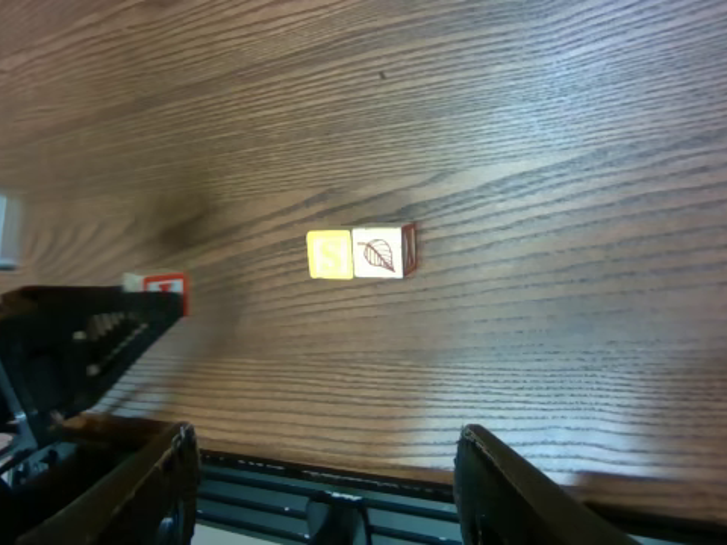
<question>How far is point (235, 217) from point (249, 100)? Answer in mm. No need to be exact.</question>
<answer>83 millimetres.</answer>
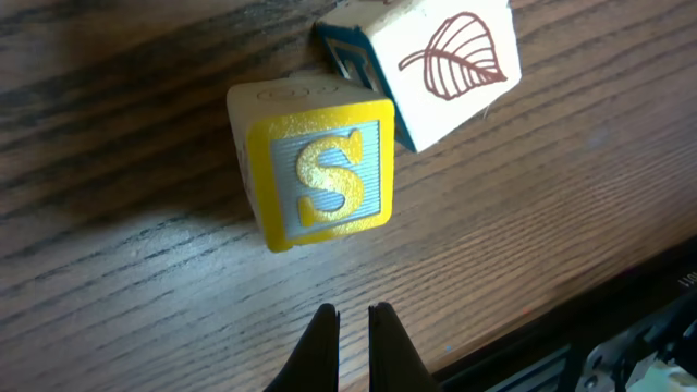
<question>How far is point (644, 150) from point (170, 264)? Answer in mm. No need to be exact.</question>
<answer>210 millimetres.</answer>
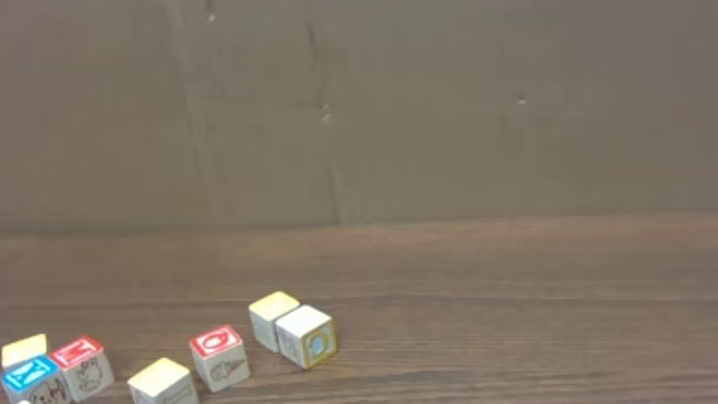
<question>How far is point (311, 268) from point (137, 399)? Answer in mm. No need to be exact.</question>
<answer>222 millimetres.</answer>
